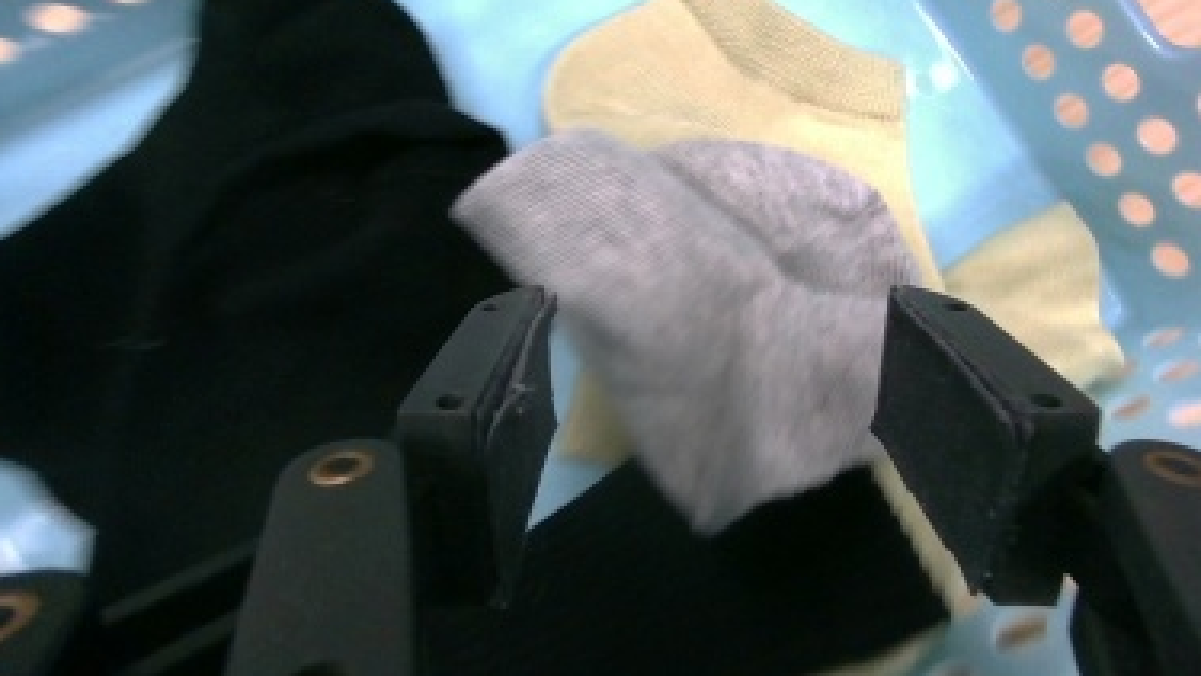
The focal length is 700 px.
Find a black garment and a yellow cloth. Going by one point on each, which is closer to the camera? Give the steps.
Black garment: at (219, 309), depth ~ 14.5 cm
Yellow cloth: at (1029, 280), depth ~ 17.7 cm
Comparison: 14.5 < 17.7
Answer: black garment
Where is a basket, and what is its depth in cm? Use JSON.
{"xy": [1122, 110], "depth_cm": 16.4}
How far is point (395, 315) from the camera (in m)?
0.15
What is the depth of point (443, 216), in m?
0.15
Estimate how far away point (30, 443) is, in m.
0.13
